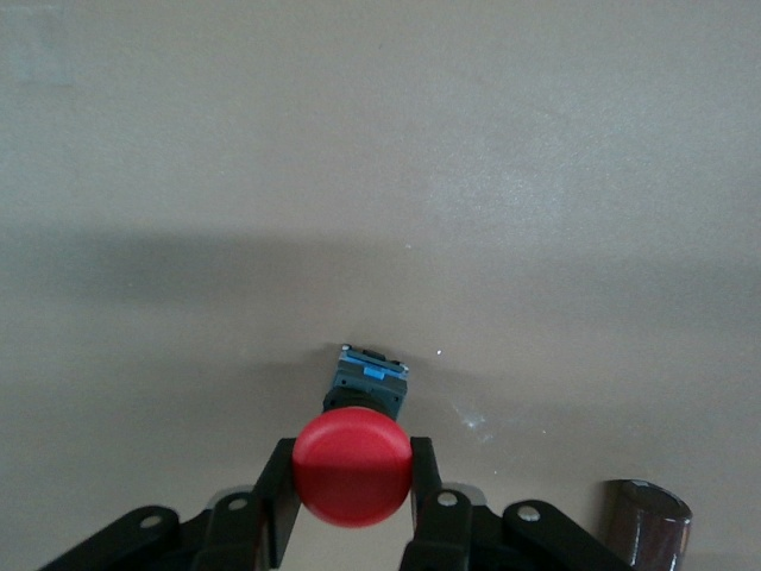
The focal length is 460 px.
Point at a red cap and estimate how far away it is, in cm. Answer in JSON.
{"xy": [352, 455], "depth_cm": 13.7}
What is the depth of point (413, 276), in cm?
20.7
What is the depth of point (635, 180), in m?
0.203
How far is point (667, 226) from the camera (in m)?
0.207
